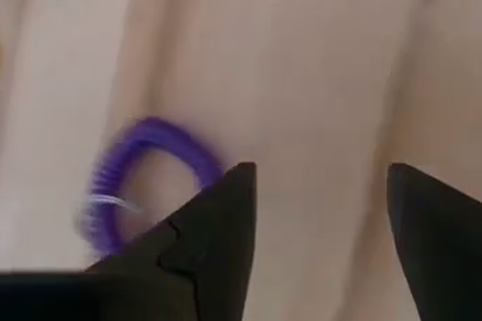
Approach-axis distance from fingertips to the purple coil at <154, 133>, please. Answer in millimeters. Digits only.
39

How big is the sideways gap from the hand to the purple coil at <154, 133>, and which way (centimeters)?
5 to the left

